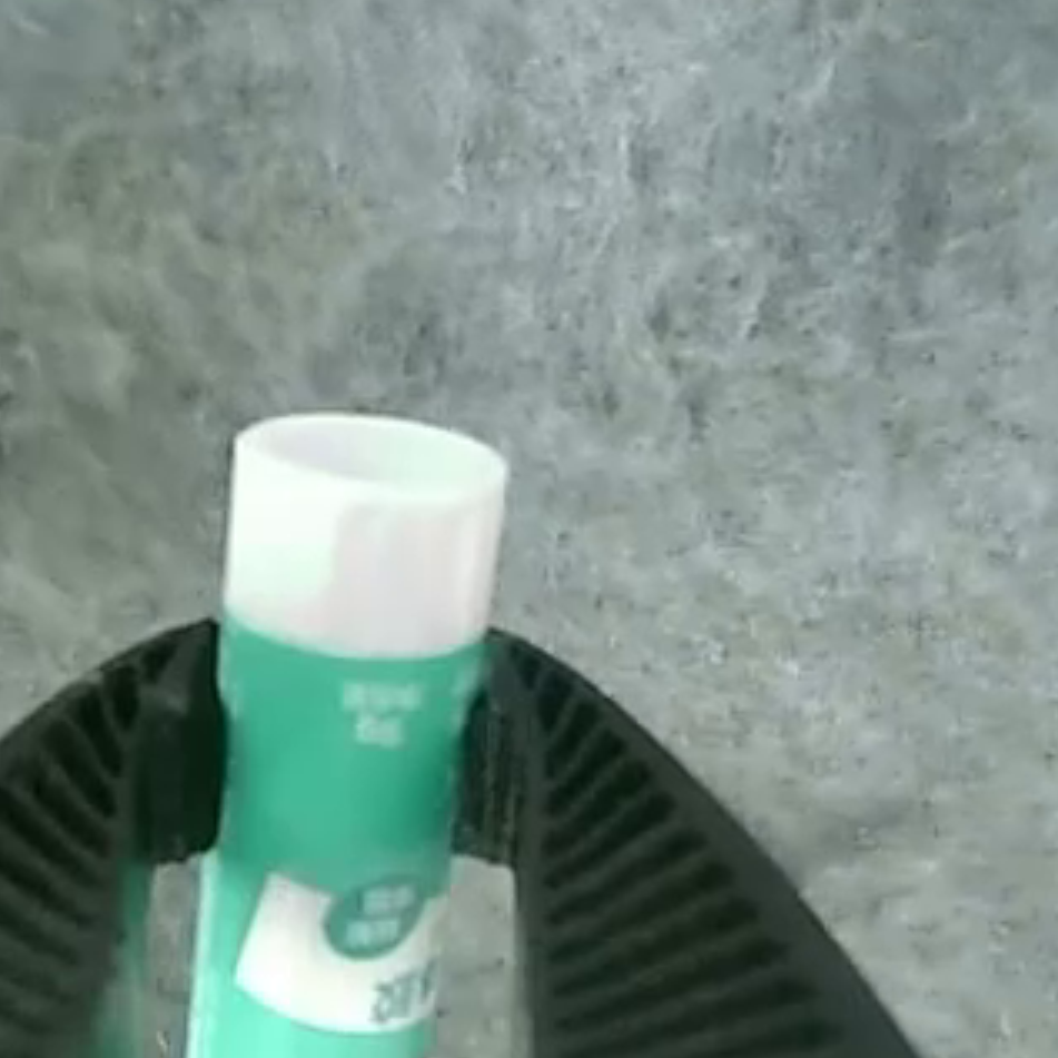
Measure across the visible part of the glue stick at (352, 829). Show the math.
Real span ~ 1.9 cm
Edge pixels: (222, 819), (451, 838)
Span in the image = sqrt((451 - 222)**2 + (838 - 819)**2) = 230 px
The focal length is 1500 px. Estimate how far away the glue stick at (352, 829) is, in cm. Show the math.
Depth = focal length * real span / span in the image = 1500 * 1.9 / 230 = 12.4 cm
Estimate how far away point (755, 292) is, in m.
0.234
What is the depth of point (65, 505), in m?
0.254
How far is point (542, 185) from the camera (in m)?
0.235
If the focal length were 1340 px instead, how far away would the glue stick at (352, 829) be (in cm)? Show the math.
Depth = focal length * real span / span in the image = 1340 * 1.9 / 230 = 11.1 cm
